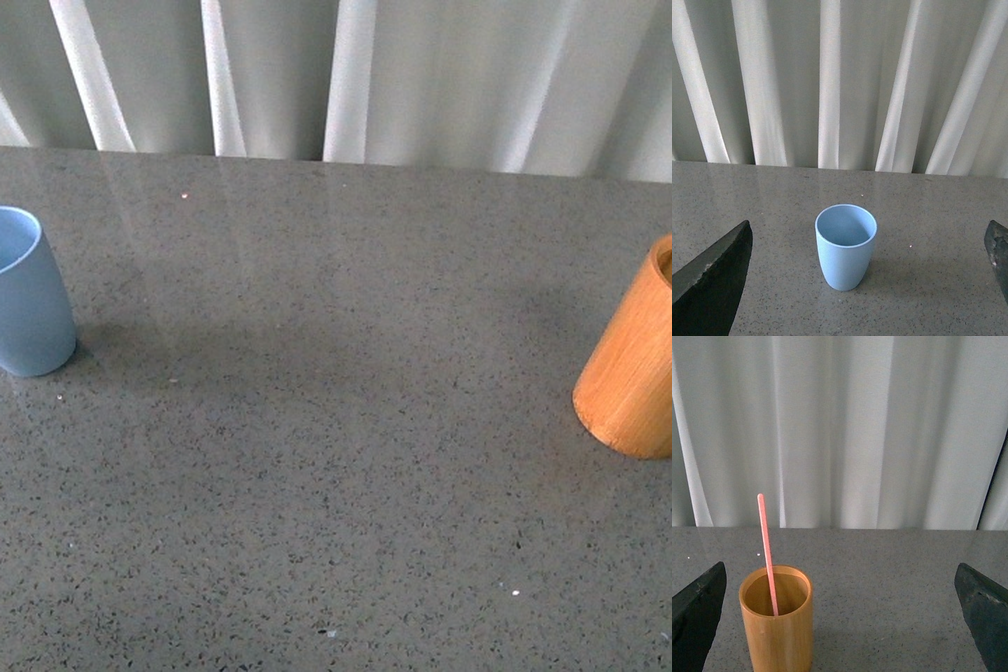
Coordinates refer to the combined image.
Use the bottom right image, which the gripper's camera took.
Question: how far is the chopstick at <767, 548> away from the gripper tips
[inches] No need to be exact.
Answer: 9 in

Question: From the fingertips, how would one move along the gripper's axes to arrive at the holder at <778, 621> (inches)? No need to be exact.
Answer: 2 in to the left, 7 in down, 4 in forward

